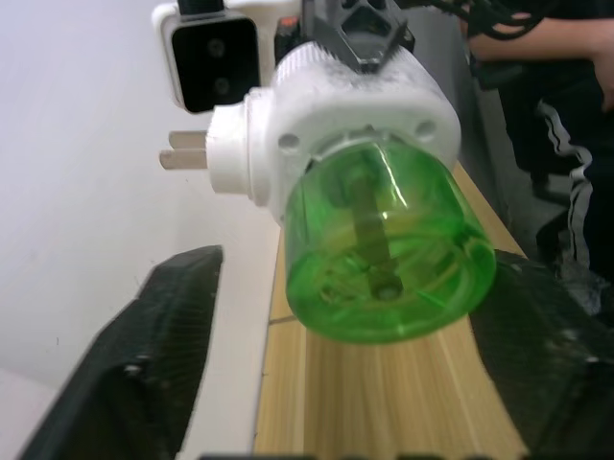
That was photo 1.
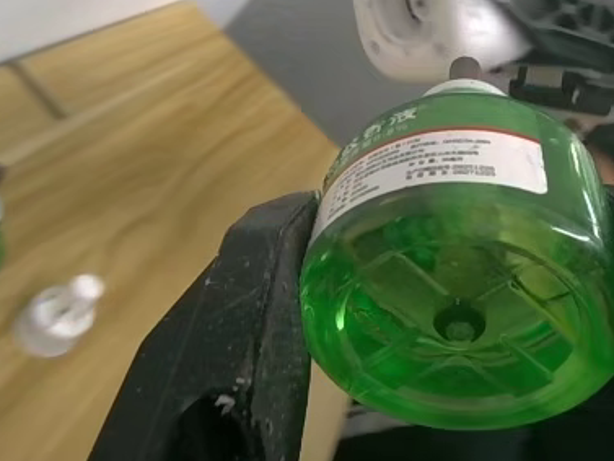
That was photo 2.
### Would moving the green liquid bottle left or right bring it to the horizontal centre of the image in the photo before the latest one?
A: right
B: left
B

